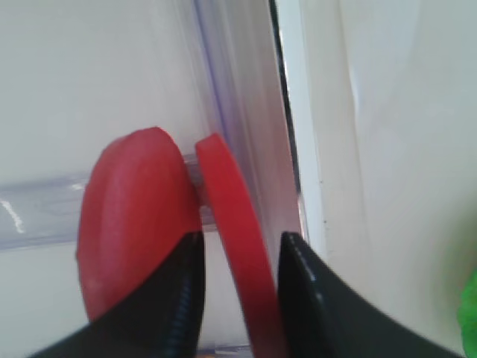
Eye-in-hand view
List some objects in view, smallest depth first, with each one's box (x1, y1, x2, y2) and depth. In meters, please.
1. red rounded object: [196, 134, 288, 358], 0.083 m
2. red rounded object: [77, 128, 201, 320], 0.101 m

